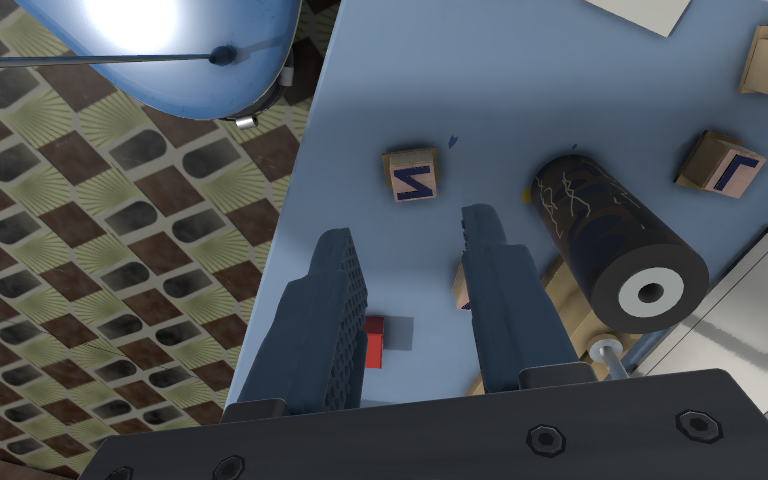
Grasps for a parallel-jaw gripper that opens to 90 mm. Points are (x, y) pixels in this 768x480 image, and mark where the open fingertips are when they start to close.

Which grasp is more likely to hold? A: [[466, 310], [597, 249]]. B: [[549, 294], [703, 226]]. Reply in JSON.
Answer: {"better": "B", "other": "finger_hits_object"}

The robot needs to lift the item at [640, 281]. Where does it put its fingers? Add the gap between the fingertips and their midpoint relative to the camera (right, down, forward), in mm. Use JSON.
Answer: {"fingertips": [[551, 291], [688, 204]], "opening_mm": 63, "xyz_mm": [98, 4, 188]}

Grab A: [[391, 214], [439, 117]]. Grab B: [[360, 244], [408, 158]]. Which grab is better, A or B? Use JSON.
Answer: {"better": "A", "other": "finger_hits_object"}

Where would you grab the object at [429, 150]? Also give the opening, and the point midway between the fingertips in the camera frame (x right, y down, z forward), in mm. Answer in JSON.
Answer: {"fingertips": [[406, 130], [415, 205]], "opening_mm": 43, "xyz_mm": [15, -38, 242]}

